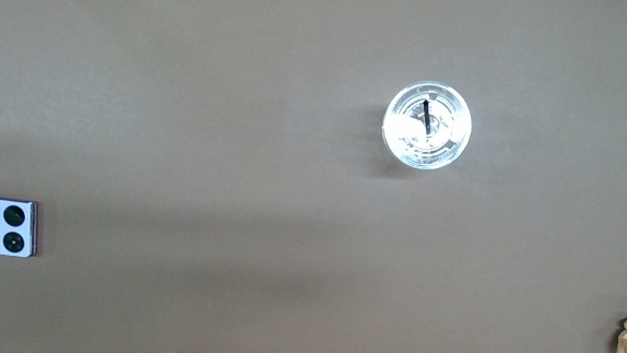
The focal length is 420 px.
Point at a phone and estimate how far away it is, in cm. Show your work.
Position in the image: (19, 214)
Edges: (18, 200), (18, 256)
Size in the image = 256 - 200 = 56 px
True size ≈ 8.5 cm
Depth = focal length × true size / size in the image = 420 × 8.5 / 56 = 63.8 cm
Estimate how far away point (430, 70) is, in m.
0.599
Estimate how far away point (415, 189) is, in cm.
62.5
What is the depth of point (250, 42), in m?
0.598
